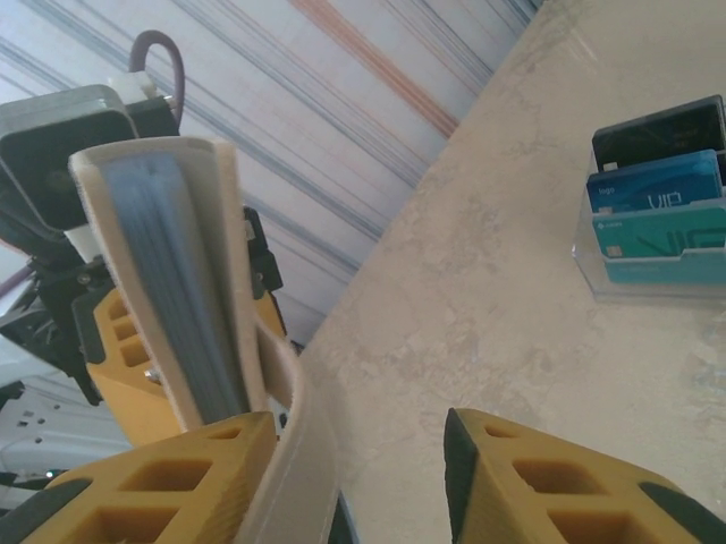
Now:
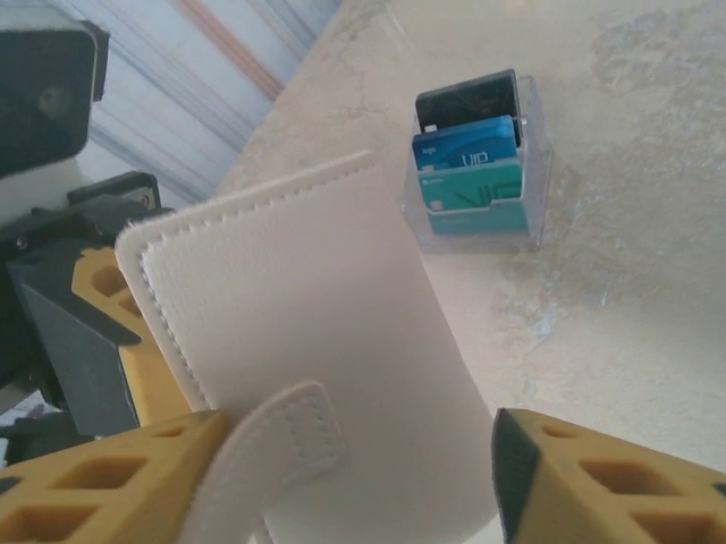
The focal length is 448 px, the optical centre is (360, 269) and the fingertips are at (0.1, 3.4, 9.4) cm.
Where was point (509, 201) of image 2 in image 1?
[708, 251]
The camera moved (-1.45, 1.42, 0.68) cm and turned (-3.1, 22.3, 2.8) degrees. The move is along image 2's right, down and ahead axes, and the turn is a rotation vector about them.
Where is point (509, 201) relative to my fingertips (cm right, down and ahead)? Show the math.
In image 1: (708, 251)
Lens distortion: small, but the point shifts too little to triangulate reliably
Depth ≈ 32.2 cm
Right of the camera = (x − centre x) × depth ÷ focal length = (509 − 360) × 32.2 ÷ 448 = 10.7 cm
Down from the camera = (y − centre y) × depth ÷ focal length = (201 − 269) × 32.2 ÷ 448 = -4.9 cm
Offset = (right, down, depth) − fingertips = (10.7, -4.9, 32.2) − (0.1, 3.4, 9.4) = (10.6, -8.3, 22.8) cm
If I closed now, would that point be between the fingertips? no
